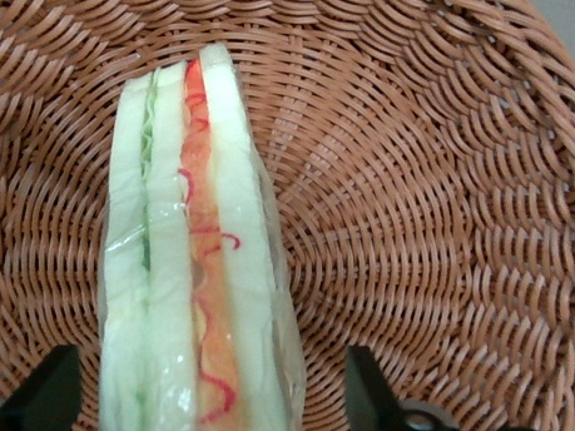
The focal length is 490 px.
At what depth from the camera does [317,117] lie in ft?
0.707

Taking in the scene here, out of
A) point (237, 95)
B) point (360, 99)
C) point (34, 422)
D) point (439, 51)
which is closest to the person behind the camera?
point (34, 422)

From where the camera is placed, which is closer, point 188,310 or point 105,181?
point 188,310

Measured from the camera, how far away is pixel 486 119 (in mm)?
197

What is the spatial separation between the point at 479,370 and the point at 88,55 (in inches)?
8.67

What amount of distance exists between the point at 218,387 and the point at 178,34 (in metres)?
0.147

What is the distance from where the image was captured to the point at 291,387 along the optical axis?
132 mm

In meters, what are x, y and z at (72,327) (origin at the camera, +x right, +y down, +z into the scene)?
(-0.103, 0.054, 0.227)

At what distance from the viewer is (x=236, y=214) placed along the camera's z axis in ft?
0.474

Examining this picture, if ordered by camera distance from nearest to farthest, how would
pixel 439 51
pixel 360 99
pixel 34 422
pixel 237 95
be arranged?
pixel 34 422 → pixel 237 95 → pixel 439 51 → pixel 360 99

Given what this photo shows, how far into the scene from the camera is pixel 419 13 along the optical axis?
179 mm

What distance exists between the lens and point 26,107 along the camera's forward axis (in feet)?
0.645

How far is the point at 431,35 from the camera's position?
0.184 meters

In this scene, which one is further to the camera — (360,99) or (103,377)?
(360,99)

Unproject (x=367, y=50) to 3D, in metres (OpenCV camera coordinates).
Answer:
(0.033, -0.070, 0.205)

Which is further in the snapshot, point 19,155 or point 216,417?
point 19,155

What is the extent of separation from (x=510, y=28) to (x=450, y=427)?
129mm

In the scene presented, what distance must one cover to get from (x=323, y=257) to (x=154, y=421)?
5.03 inches

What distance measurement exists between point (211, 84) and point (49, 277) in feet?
0.411

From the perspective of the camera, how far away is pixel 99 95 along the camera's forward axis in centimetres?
20.8

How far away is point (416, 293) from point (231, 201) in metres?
0.125

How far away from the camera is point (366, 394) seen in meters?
0.125

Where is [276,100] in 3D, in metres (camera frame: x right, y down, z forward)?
(-0.005, -0.051, 0.213)
